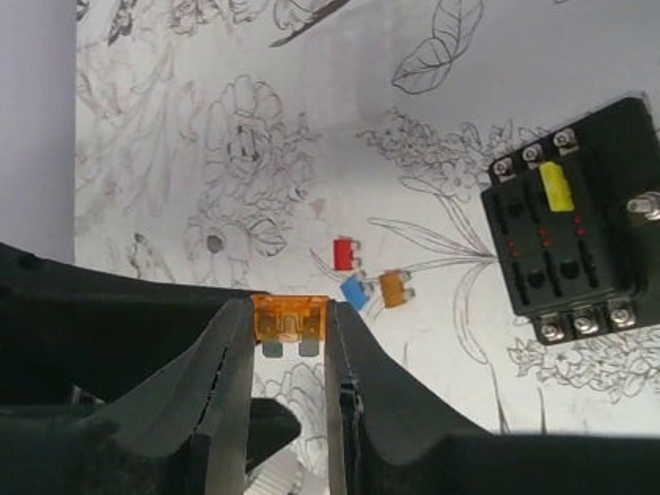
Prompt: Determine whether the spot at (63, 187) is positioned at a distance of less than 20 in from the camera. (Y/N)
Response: N

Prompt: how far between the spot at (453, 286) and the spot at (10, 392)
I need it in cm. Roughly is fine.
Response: about 21 cm

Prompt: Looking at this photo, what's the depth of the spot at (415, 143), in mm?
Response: about 327 mm

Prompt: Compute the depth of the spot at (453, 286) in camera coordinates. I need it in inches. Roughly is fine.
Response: about 12 in

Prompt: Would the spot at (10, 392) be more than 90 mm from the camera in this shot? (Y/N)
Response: Y

